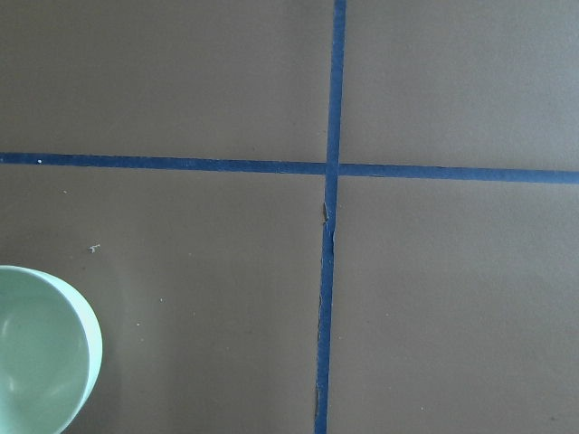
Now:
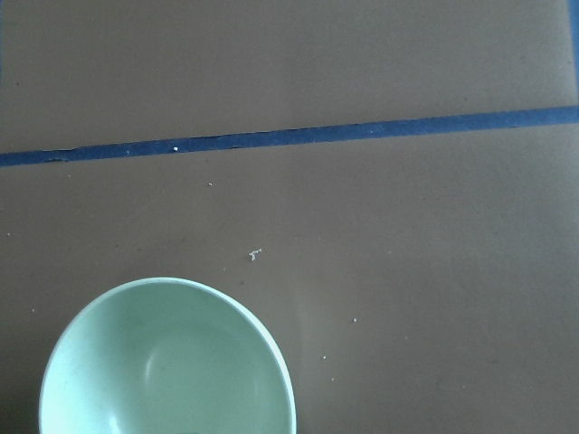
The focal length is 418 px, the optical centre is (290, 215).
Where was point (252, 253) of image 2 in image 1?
[92, 247]
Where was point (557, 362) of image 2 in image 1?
[290, 335]
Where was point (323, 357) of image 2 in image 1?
[137, 324]
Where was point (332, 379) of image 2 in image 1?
[142, 339]
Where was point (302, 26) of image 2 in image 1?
[143, 77]
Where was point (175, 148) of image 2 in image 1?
[39, 161]
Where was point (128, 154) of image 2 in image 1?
[1, 161]
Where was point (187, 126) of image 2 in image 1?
[50, 144]
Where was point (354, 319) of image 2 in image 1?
[160, 299]
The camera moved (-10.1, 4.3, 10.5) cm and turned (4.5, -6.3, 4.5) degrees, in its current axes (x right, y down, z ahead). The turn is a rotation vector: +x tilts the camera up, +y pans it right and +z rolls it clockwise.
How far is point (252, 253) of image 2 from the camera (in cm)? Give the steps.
Match in image 1: (92, 247)
Lens distortion: small
Without the rotation = (92, 247) rotated by (-4.5, 6.3, -4.5) degrees = (148, 291)
Shift in x = 148 - 252 = -104 px
Pixels from centre = 148 - 290 = -142 px
Depth = (focal length * move right - pixels from centre * move ahead) / shift = (418 * (-10.1) - (-142) * 10.5) / (-104) = (-4221.8 - (-1491)) / (-104) = -2730.8 / (-104) = 26.3 cm
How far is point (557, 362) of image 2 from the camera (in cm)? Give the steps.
Match in image 1: (290, 335)
Lens distortion: small
Without the rotation = (290, 335) rotated by (-4.5, 6.3, -4.5) degrees = (348, 370)
Shift in x = 348 - 557 = -209 px
Pixels from centre = 348 - 290 = 58 px
Depth = (focal length * move right - pixels from centre * move ahead) / shift = (418 * (-10.1) - 58 * 10.5) / (-209) = (-4221.8 - 609) / (-209) = -4830.8 / (-209) = 23.1 cm
